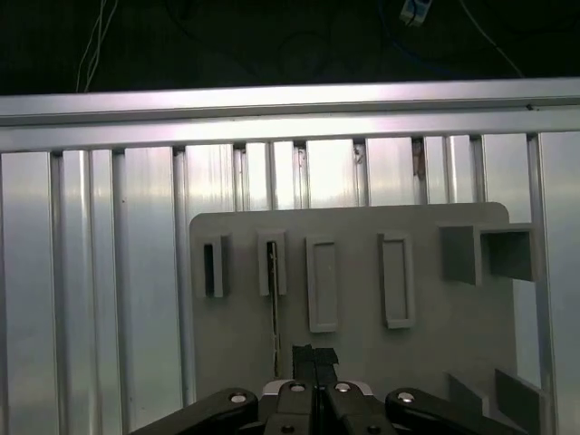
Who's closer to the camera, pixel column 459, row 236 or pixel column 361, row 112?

It looks like pixel column 459, row 236 is nearer.

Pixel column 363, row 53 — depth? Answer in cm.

Approximately 109 centimetres.

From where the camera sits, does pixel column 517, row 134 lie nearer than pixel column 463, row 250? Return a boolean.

false

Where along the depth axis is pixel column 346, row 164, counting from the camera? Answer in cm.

Close to 24 centimetres.

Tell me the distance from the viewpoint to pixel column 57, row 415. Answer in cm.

23 centimetres.

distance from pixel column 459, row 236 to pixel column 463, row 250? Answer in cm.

It's about 1 centimetre.

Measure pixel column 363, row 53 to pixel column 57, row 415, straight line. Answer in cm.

I get 114 centimetres.

